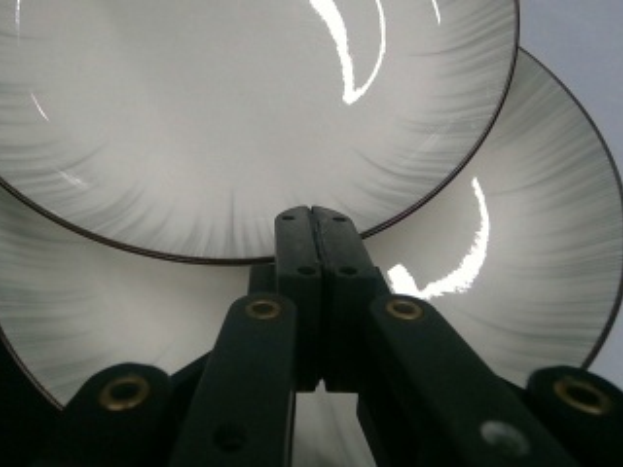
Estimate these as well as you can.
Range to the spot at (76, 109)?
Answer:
15.4 centimeters
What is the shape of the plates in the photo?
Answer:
The plates are round.
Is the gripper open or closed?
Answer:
It is closed.
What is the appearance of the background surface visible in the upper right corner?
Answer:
It is a plain, pale bluish-grey surface.
